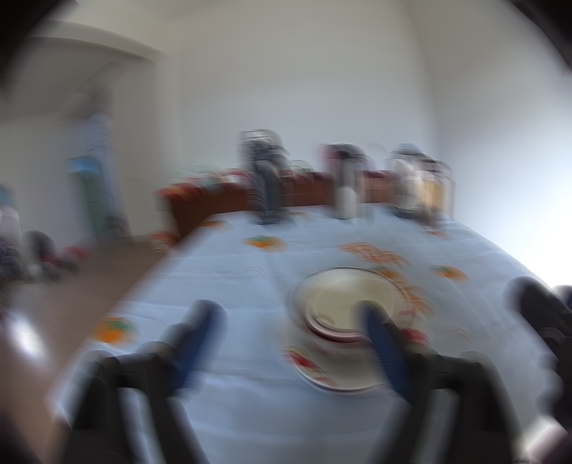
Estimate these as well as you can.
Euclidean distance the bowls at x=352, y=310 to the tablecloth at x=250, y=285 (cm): 22.4
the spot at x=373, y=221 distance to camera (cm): 70.5
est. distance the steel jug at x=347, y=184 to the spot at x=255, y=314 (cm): 49.6
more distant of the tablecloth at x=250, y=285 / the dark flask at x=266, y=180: dark flask
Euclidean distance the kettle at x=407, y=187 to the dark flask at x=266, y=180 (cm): 49.6
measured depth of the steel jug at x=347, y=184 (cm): 65.4
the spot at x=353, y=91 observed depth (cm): 218.1
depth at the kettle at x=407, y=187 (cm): 67.8
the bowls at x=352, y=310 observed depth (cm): 26.6
